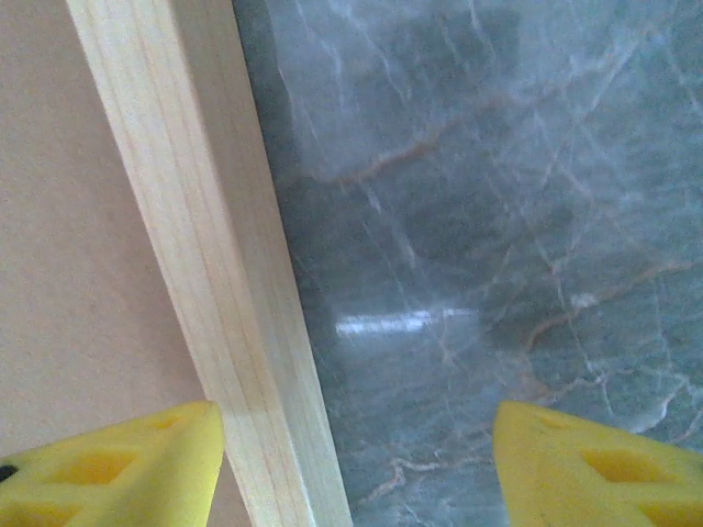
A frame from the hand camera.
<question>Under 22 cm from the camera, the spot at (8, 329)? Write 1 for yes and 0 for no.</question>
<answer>1</answer>
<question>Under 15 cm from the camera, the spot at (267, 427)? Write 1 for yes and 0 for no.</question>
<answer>1</answer>
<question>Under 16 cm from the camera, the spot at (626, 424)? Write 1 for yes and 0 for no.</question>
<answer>1</answer>
